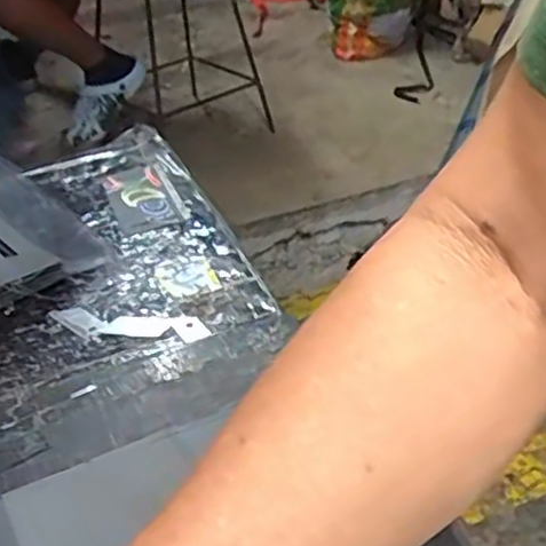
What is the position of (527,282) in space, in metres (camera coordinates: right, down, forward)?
(0.083, 0.003, 0.241)

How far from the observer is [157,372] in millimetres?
401

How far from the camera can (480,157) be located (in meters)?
0.245

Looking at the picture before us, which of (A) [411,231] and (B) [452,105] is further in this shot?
(B) [452,105]

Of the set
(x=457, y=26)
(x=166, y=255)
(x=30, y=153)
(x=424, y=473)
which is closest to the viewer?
(x=424, y=473)

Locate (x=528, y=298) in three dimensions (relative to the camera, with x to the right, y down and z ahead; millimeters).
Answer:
(85, 9, 245)

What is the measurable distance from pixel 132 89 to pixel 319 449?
2.052 meters

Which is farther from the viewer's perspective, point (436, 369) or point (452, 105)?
point (452, 105)

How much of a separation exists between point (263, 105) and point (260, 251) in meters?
0.539

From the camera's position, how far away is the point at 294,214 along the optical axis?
1.786m

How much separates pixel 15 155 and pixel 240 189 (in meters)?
0.691

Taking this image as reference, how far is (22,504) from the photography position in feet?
1.070

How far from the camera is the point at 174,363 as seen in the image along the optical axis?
0.407 meters

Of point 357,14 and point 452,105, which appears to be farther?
point 357,14

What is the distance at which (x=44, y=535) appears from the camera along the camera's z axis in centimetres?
32.1

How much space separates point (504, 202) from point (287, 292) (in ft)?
5.511

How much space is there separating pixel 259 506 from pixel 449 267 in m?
0.100

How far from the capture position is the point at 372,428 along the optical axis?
22.4 cm

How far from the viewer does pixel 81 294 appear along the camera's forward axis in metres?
0.501

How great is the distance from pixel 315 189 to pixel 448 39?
3.121 ft

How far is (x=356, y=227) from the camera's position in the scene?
1.868 metres

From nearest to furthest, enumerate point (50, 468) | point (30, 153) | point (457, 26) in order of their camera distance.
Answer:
point (50, 468) < point (30, 153) < point (457, 26)

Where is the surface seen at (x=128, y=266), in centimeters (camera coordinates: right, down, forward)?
(-10.3, -0.5, 51.9)
